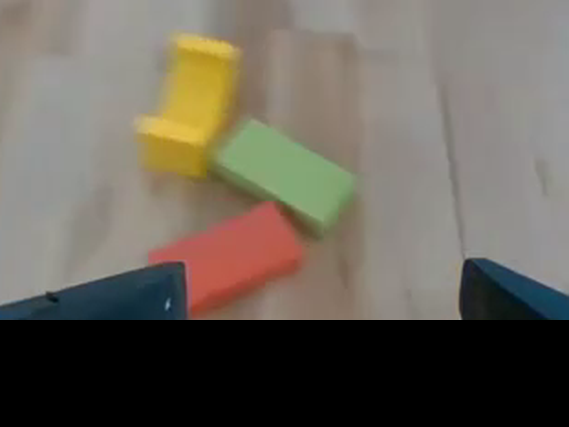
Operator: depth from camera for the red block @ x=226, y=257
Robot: 0.244 meters
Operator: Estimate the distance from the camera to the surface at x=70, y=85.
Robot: 0.306 meters
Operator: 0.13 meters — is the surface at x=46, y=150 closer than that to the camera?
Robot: No
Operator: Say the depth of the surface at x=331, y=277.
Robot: 0.258 meters
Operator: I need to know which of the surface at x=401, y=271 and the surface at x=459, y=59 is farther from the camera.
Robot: The surface at x=459, y=59
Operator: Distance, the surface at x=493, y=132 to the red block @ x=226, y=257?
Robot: 0.155 meters
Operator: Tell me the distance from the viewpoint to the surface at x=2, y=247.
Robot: 0.255 meters
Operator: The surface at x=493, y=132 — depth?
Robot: 0.307 meters
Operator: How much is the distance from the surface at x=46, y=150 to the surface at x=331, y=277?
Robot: 0.149 meters
